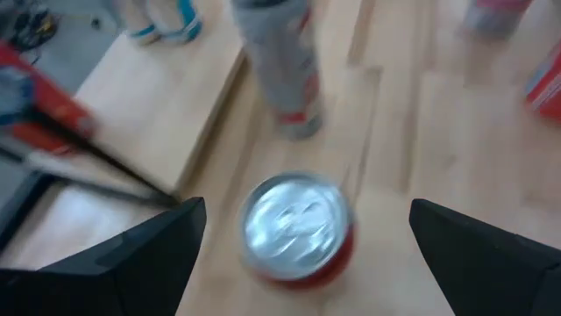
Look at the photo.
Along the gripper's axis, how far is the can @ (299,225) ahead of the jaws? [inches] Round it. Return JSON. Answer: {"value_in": 1}
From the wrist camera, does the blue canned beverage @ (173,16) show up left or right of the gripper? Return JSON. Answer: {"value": "left"}
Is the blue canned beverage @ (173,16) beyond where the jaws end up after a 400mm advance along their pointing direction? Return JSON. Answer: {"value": false}
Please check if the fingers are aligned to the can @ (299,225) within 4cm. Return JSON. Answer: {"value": true}
